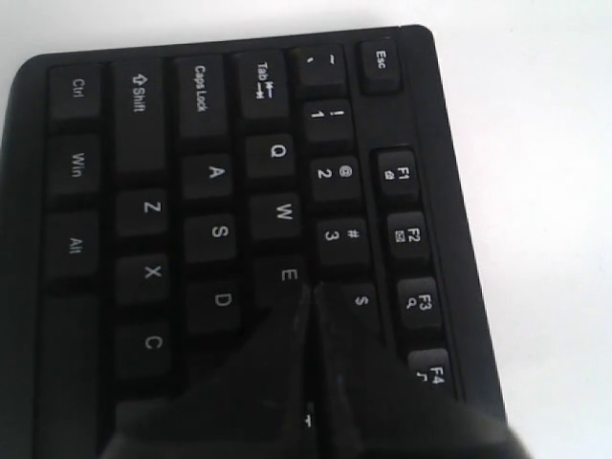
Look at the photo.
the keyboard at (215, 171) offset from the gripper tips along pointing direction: 3.4 centimetres
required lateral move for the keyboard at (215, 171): Left
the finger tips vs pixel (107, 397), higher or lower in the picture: Higher
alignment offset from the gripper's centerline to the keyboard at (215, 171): Left: 2.8 centimetres and up: 3.6 centimetres
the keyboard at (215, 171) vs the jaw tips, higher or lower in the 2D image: Higher
